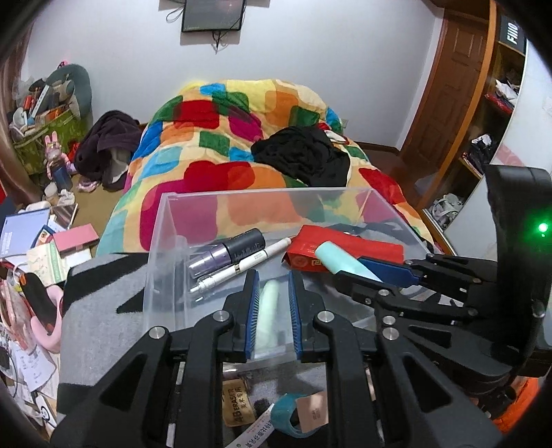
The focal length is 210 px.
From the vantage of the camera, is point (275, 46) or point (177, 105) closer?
point (177, 105)

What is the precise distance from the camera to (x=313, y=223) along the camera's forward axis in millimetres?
265

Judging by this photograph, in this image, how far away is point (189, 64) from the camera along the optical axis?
1.078m

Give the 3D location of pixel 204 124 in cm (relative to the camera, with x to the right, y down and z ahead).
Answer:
(-23.1, -31.5, 60.0)

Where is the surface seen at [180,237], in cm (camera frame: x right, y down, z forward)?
(-10.8, 1.7, 22.0)

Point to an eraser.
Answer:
(238, 403)

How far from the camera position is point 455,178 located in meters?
1.102

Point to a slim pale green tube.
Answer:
(268,303)

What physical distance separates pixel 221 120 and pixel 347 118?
1562 millimetres

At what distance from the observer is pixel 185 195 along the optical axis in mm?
194

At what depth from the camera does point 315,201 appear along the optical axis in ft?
0.795

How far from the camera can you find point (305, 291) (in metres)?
0.097

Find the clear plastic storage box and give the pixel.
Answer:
(162, 241)

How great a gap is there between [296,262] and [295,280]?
0.115 m

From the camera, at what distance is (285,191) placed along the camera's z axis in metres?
0.222

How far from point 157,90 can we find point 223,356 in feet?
5.559

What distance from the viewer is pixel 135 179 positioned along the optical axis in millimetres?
495

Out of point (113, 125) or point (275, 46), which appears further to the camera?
point (275, 46)

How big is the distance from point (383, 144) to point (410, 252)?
2.382 m

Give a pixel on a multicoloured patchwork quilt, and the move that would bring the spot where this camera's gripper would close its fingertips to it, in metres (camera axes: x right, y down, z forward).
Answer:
[242, 131], offset (-0.116, -0.342, 0.533)

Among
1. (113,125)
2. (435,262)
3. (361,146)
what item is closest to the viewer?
(435,262)
